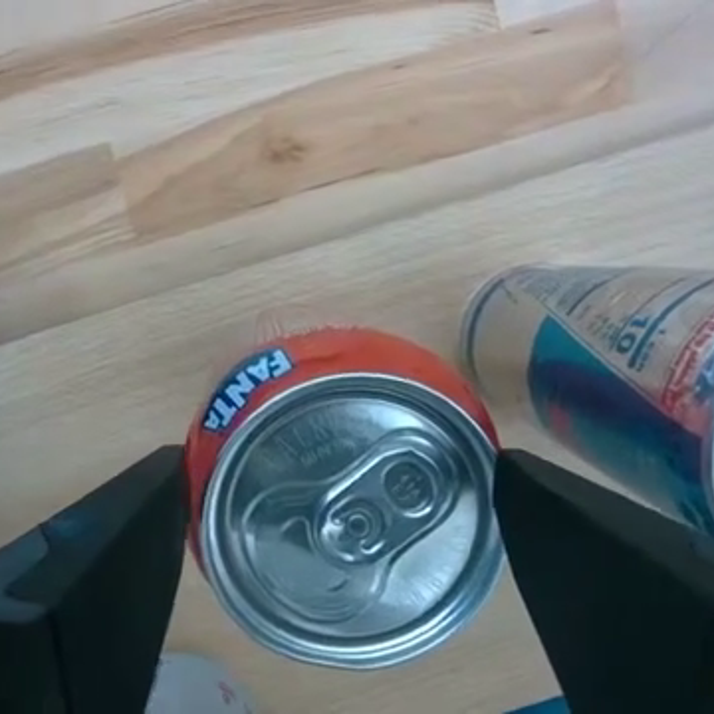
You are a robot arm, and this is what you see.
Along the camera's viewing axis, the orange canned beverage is 110 mm out.
